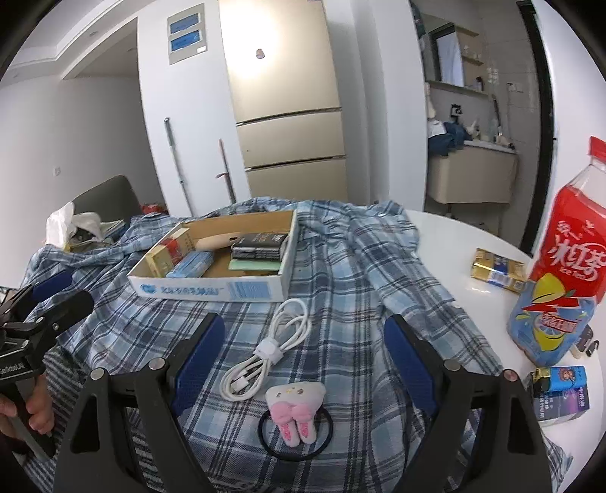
**Question:** How far is the surface at (219, 192) away from the surface at (136, 183)?
**Answer:** 190.0 cm

**Question:** How far is the white desk at (466, 243) away from the surface at (259, 243)?
**Answer:** 33.1 cm

**Question:** How far is the surface at (154, 135) away from the surface at (392, 333)?
**Answer:** 206.9 cm

**Question:** How far is the surface at (318, 63) away from the surface at (298, 419)?
**Answer:** 122.6 cm

